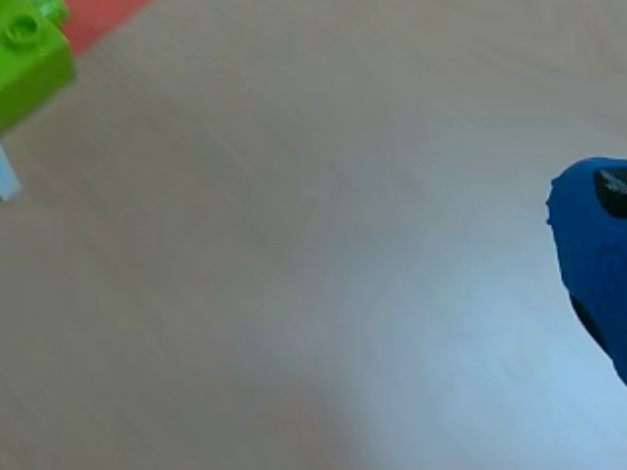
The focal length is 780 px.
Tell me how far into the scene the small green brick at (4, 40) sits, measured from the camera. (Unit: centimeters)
Approximately 20.0 centimeters
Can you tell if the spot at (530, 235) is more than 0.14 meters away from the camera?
Yes
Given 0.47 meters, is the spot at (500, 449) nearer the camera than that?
Yes
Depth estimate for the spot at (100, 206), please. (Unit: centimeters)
Approximately 20.6 centimeters
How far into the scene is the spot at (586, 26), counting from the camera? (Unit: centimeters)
Approximately 23.9 centimeters
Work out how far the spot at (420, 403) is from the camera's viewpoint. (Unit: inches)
Approximately 7.9 inches
